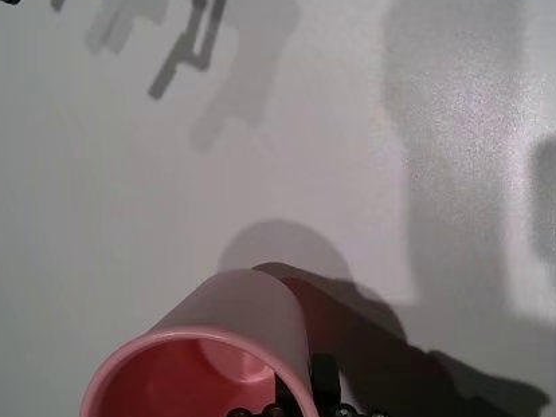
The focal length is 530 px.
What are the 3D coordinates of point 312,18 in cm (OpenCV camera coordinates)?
(1.5, -8.1, 22.5)

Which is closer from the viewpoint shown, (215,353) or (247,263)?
(215,353)

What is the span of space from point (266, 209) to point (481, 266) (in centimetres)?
9.6

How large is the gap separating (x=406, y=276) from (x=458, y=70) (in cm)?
8.4

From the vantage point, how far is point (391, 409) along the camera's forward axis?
224 mm

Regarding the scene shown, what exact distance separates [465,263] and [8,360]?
0.29m

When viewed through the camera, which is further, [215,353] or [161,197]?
[161,197]

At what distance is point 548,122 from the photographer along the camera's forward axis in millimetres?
190

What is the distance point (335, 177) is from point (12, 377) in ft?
0.83

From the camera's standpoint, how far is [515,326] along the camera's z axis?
0.657ft

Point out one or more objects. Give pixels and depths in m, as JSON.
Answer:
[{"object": "cup", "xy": [207, 370], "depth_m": 0.201}]

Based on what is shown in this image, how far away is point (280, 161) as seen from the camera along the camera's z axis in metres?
0.24

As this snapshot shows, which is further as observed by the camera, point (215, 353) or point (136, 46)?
point (136, 46)

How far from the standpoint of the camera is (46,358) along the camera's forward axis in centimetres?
31.6

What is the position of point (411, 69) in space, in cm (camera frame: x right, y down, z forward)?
(5.3, -5.5, 21.0)

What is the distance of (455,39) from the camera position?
201 millimetres

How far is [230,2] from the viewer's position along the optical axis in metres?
0.24

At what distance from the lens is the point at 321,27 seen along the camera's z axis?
0.735ft
